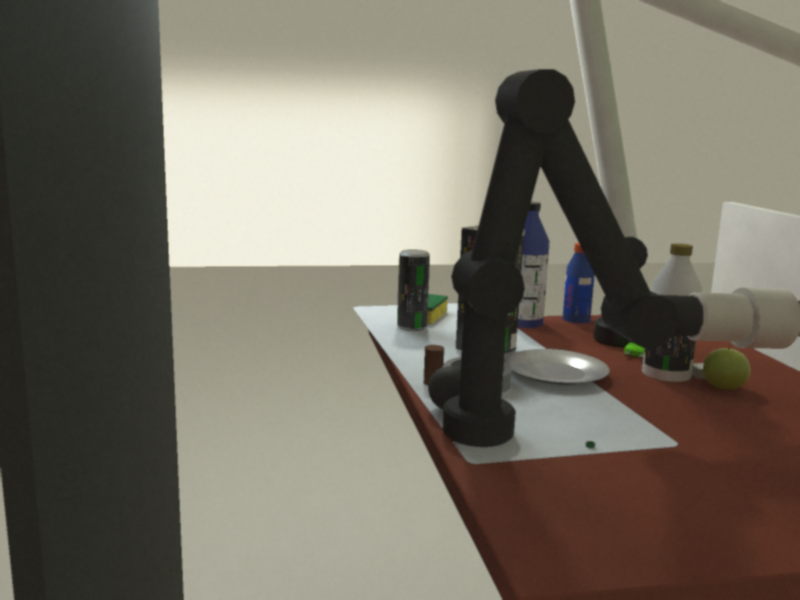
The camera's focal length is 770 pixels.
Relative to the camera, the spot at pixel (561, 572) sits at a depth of 641 mm.
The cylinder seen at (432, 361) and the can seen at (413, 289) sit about 268 mm from each other.
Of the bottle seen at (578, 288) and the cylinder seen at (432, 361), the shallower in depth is the cylinder.
